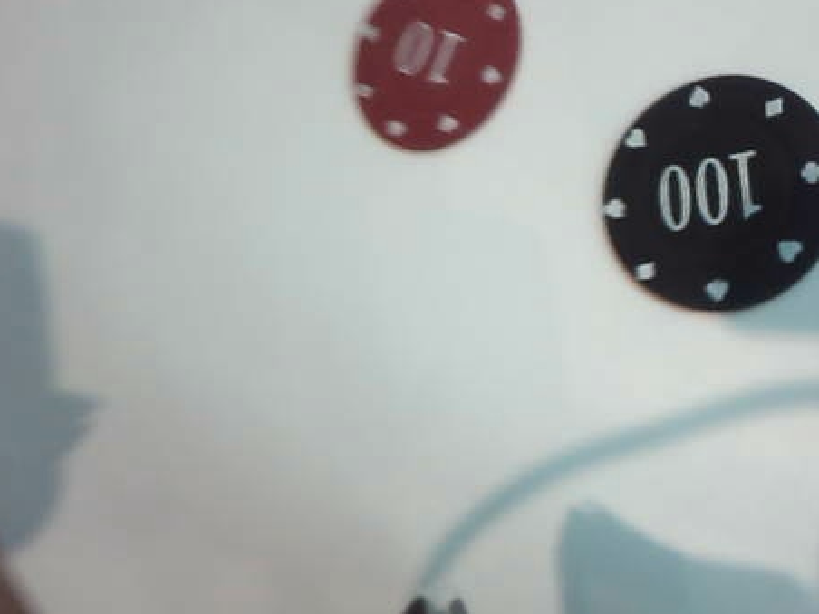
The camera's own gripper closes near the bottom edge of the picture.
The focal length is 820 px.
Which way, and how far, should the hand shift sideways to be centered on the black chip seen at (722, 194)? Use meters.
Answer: 0.041 meters right.
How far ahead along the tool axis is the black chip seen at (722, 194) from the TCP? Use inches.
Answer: 2.3 inches.
